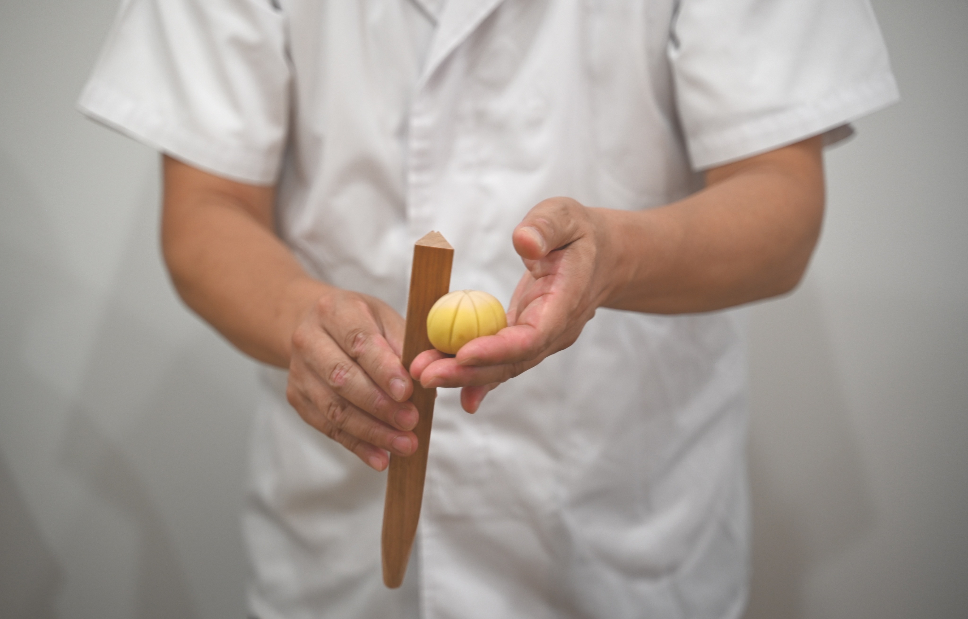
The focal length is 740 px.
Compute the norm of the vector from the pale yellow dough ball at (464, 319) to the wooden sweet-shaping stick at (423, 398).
6.5 cm
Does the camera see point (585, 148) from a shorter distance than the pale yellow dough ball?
nope
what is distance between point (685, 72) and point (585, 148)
9.1 cm
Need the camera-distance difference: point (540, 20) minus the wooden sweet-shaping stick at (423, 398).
14.4 cm
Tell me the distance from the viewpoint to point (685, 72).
55.5 cm
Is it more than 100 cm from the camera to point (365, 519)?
nope
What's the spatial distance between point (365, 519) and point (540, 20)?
41.5 cm
